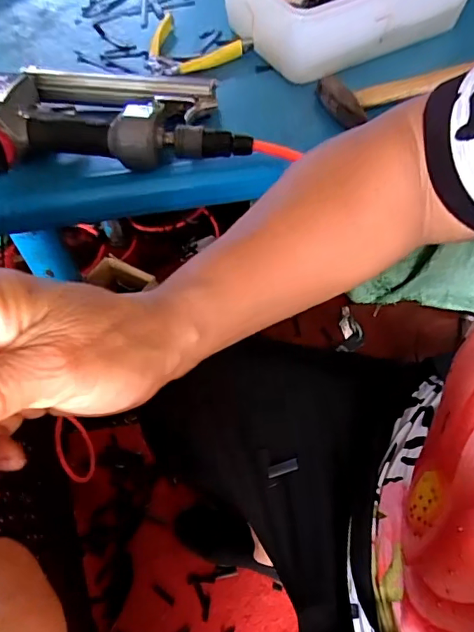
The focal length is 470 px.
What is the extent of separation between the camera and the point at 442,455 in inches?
9.84

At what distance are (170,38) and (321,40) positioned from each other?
0.715ft

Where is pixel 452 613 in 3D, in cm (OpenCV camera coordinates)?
(10.2, 14.3, 20.7)

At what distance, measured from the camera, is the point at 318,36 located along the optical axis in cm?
55.7

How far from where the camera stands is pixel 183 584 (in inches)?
27.12

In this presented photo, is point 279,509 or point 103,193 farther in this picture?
point 103,193

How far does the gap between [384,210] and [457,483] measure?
0.147m

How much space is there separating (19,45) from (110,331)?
66.2cm

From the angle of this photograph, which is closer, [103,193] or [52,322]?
[52,322]

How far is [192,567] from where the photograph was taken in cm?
70.5

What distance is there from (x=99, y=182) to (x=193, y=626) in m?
0.628

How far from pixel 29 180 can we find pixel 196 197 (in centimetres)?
16.8

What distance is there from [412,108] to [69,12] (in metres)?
0.641

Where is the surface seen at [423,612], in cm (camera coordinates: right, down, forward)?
(9.5, 15.2, 22.1)

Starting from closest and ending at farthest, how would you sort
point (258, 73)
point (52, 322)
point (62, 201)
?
point (52, 322)
point (62, 201)
point (258, 73)

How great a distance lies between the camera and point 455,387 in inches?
10.07

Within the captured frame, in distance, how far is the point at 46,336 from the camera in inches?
6.36

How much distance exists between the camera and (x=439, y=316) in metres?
0.987

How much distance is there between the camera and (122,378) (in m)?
0.172

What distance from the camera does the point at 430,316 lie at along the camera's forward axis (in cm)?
98.9

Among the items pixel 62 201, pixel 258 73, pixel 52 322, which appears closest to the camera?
pixel 52 322

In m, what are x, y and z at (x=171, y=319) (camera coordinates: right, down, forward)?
(-0.027, 0.004, 0.196)

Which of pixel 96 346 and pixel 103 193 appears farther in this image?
pixel 103 193
